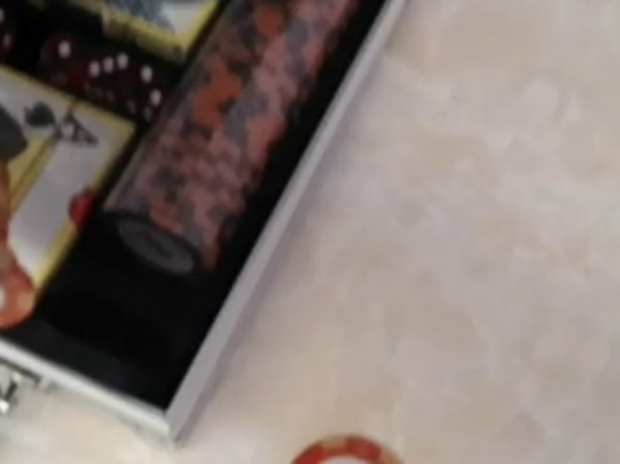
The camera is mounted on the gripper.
1. What's the range from the camera to the spot at pixel column 418, row 388?
A. 31.6 centimeters B. 19.9 centimeters
A.
2. Could you estimate how far the spot at pixel column 225, row 0 is from the camera?
A. 34.2 centimeters B. 7.4 centimeters C. 15.9 centimeters D. 73.3 centimeters
A.
3. depth of the spot at pixel column 355, row 142
A. 70.9 centimeters B. 49.8 centimeters C. 35.0 centimeters
C.
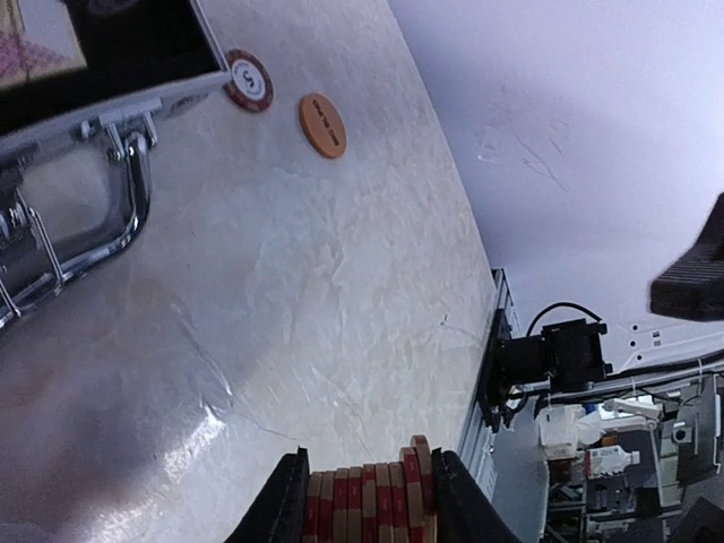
4. What's the range from the camera to the spot at pixel column 370, row 265?
A. 27.4 centimeters B. 15.1 centimeters C. 8.3 centimeters D. 49.9 centimeters
A.
5. Could you estimate how far the spot at pixel column 273, row 431 is from the camera?
A. 2.8 centimeters B. 9.2 centimeters C. 16.6 centimeters D. 5.1 centimeters
C.
6. depth of the spot at pixel column 477, row 303
A. 23.9 centimeters B. 49.2 centimeters
B.
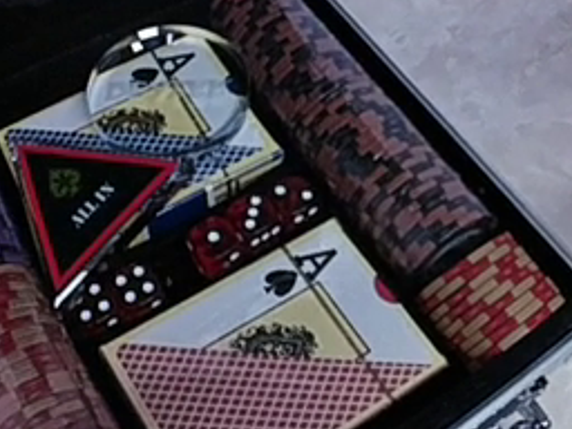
7. What's the range from the camera to the spot at pixel column 50, row 21?
A. 61.7 centimeters B. 14.1 centimeters C. 6.7 centimeters D. 29.5 centimeters
D.
8. Could you estimate how far the spot at pixel column 544, row 148 is from the camera?
A. 64.0 centimeters B. 22.6 centimeters C. 32.0 centimeters D. 45.2 centimeters
C.
9. depth of the spot at pixel column 421, row 126
A. 79.8 centimeters B. 29.2 centimeters C. 48.3 centimeters D. 131.9 centimeters
B.
